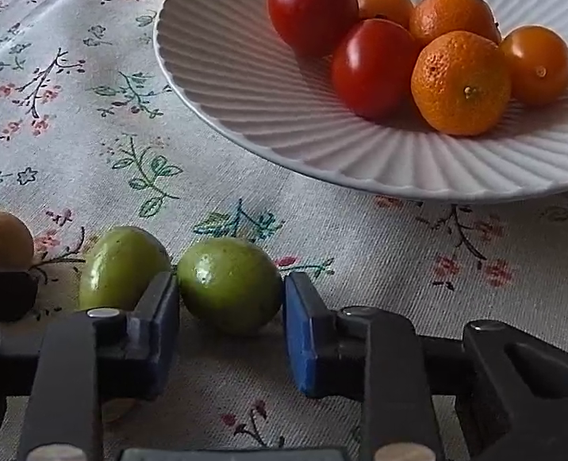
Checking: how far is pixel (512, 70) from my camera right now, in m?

Approx. 0.195 metres

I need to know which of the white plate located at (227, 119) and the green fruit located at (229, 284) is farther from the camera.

The white plate

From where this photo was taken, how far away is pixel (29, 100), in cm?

Approx. 25.6 centimetres

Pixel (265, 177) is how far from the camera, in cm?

Approx. 21.3 centimetres

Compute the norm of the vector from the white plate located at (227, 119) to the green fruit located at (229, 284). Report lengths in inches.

Approx. 2.3 inches

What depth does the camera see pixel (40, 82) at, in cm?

Approx. 26.0 centimetres

